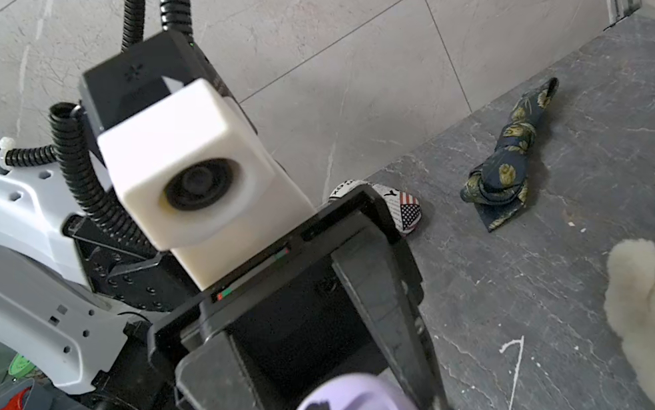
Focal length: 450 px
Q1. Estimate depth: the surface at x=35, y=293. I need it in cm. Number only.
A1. 44.0

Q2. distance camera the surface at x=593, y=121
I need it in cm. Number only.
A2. 50.5

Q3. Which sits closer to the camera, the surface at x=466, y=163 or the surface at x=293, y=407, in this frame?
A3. surface at x=293, y=407

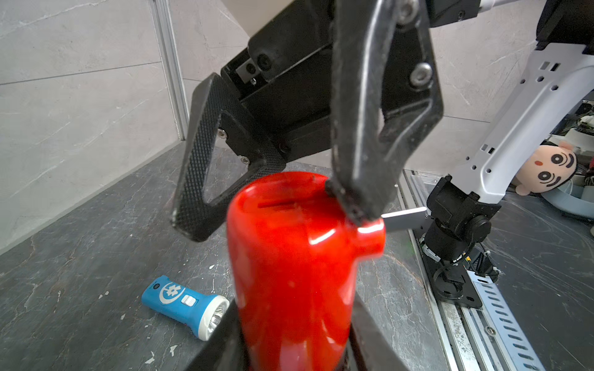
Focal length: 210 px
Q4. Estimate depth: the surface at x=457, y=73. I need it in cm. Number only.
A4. 53.9

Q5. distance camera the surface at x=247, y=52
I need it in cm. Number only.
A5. 10.8

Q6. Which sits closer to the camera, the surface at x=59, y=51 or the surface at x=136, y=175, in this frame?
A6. surface at x=59, y=51

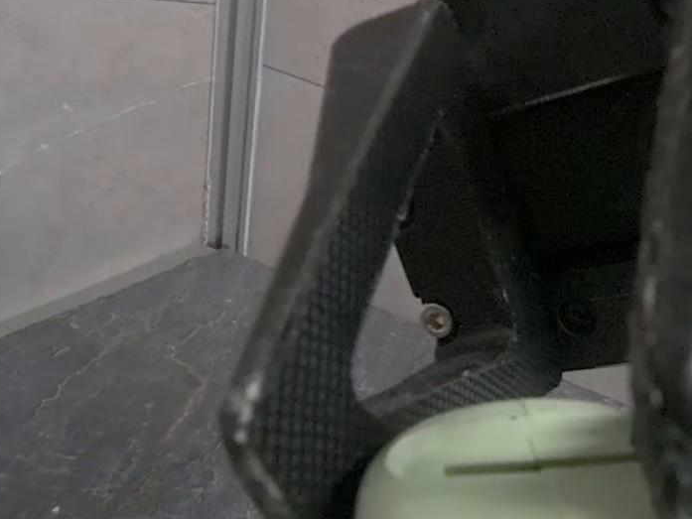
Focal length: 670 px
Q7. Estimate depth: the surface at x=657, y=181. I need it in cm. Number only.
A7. 5.9

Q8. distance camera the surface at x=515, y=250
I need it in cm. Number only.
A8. 11.9

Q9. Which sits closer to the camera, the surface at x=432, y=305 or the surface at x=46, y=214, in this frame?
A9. surface at x=432, y=305

